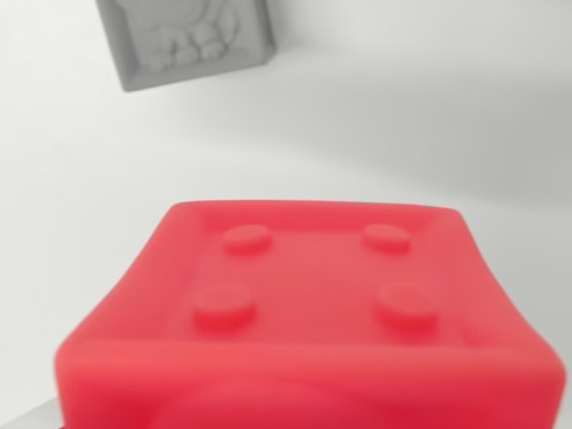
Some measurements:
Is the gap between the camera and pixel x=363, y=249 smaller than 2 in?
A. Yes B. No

B

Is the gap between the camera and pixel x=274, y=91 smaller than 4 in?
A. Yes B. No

B

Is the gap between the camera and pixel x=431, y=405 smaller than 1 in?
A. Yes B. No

B

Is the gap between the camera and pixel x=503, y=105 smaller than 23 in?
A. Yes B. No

A

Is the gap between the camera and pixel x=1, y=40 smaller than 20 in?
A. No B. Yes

B

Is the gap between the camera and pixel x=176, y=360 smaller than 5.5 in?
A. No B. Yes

B

